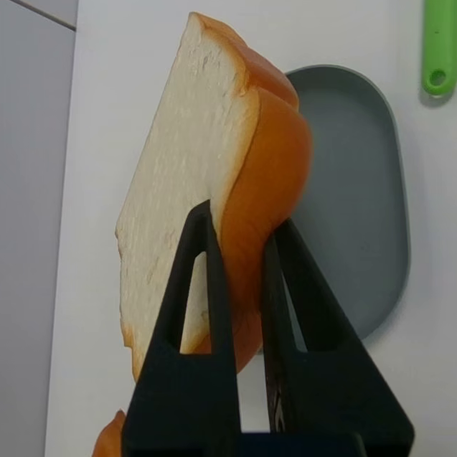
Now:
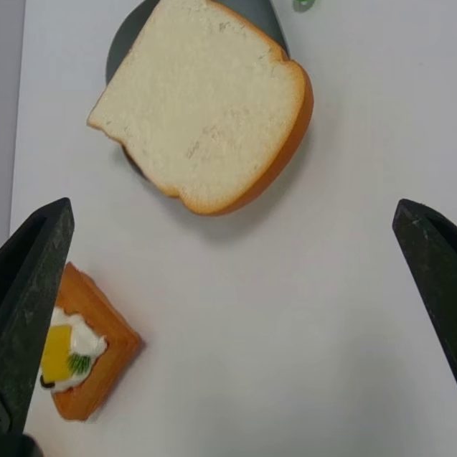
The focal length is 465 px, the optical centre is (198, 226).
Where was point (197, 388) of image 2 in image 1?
out of view
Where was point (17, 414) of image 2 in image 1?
on the gripper
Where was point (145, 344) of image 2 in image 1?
out of view
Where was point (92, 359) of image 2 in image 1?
out of view
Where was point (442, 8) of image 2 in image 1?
out of view
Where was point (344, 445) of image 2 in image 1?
out of view
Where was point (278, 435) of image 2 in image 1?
out of view
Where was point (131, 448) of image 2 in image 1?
out of view
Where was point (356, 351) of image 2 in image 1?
out of view
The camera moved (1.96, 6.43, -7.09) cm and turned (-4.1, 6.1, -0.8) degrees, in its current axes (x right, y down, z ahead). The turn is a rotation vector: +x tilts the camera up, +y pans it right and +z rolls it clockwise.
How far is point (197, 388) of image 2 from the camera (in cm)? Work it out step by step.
In image 1: out of view, so can't triangulate
Estimated depth ≈ 31.2 cm
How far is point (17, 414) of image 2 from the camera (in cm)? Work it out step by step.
In image 1: it moves with the camera, so can't triangulate
Estimated depth ≈ 8.8 cm
